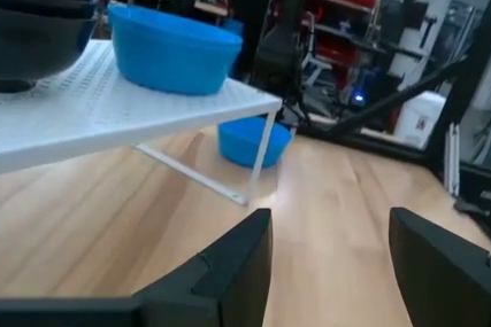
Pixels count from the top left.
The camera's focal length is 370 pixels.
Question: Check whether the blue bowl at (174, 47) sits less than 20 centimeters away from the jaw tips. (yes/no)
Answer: no

